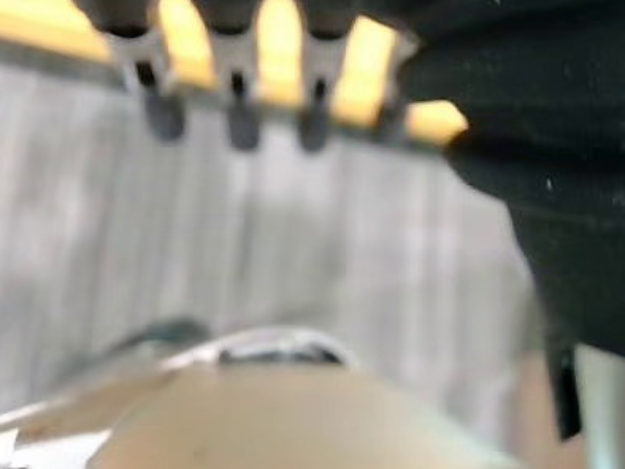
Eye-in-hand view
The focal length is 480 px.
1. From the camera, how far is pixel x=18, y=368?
Roughly 46.7 cm.
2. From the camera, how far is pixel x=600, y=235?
Roughly 6.8 cm.
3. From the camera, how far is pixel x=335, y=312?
Roughly 58.8 cm.
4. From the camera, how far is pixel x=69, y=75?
Roughly 51.8 cm.
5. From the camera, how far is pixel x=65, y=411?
Roughly 11.9 cm.
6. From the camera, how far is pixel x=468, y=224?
Roughly 66.6 cm.
